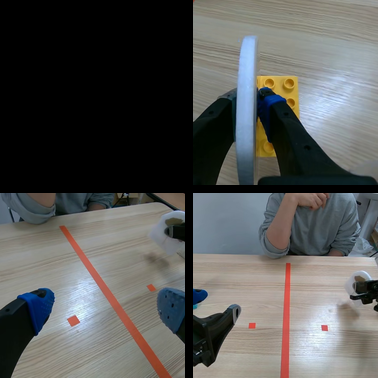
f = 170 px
From this vantage point, how far off is the yellow brick at (x=289, y=83)? The camera is separated from the yellow brick at (x=289, y=83) by 156 millimetres.
Is pixel (x=207, y=20) less than 210 millimetres out from the lens? (Y/N) N.
What's the z-distance of pixel (x=201, y=140) from the camera? From the look of it, pixel (x=201, y=140) is 71 millimetres from the camera.
Depth order question: does pixel (x=373, y=9) come after pixel (x=313, y=150) going away from the camera? (Y/N) Y.
Pixel (x=321, y=143) is less than 300 millimetres from camera, true? (Y/N) Y.
In this picture, how far from the camera is pixel (x=281, y=49)? From the lens, pixel (x=281, y=49) is about 244 millimetres away.
What's the depth to pixel (x=202, y=46)? Pixel (x=202, y=46) is at a depth of 246 millimetres.
how far is it the yellow brick at (x=289, y=83) to pixel (x=281, y=49) The direct distance between the yellow brick at (x=289, y=83) and pixel (x=281, y=49) works out to 103 millimetres.
